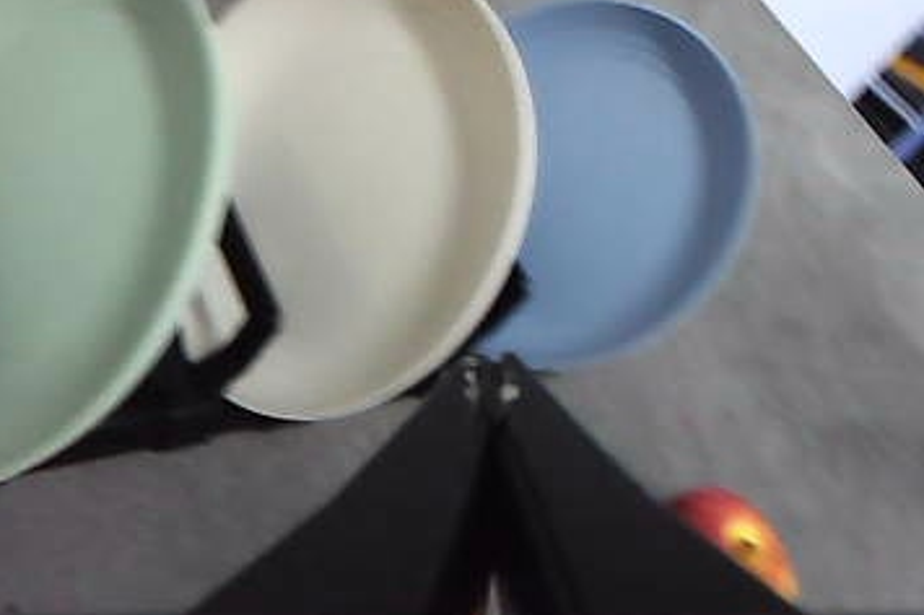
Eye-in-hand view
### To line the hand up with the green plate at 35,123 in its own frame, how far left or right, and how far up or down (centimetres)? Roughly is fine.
It's 17cm to the left and 7cm down.

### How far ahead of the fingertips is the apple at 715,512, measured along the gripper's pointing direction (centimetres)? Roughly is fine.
33cm forward.

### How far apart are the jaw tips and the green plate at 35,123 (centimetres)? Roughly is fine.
36cm in a straight line.

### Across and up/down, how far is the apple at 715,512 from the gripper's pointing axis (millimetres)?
Shift 103mm to the right and 269mm down.

